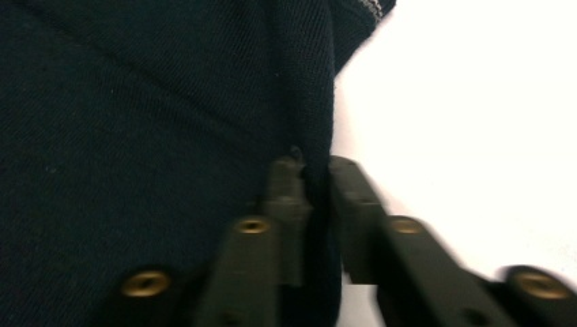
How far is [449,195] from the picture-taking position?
5.34 inches

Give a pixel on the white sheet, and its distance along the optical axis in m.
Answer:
(475, 102), 0.152 m

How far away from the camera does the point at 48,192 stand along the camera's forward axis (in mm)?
111

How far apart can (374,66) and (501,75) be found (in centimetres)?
7.0

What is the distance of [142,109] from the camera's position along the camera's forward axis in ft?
0.421

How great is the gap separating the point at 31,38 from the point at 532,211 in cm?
23.8

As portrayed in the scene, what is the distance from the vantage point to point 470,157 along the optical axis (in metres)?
0.142

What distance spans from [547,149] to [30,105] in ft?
0.772

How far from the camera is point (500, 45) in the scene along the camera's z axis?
0.540ft

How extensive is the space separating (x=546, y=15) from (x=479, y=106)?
0.269ft

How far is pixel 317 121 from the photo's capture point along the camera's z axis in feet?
0.366

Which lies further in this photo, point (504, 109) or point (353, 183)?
point (504, 109)

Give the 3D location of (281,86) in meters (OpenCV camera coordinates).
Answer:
(-0.003, -0.033, 0.129)

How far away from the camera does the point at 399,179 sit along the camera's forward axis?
0.137 m

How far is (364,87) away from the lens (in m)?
0.150

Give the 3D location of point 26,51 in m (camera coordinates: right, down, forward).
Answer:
(-0.113, -0.048, 0.127)

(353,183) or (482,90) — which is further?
(482,90)
